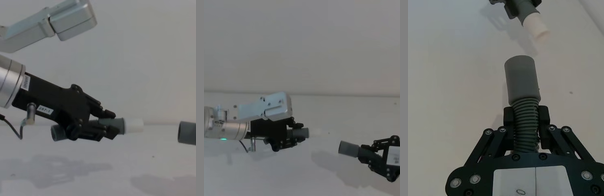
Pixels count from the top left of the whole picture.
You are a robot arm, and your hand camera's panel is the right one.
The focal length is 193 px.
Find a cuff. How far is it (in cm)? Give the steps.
Location: (521, 77)
Endpoints: (517, 55), (524, 97)
Apparent span = √((524 − 517)² + (97 − 55)²) = 43 px
Actual span ≈ 4.0 cm
Distance = focal length × actual span / apparent span = 193 × 4.0 / 43 = 18.0 cm
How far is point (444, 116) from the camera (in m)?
0.254
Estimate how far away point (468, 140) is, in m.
0.243
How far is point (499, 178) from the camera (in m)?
0.104
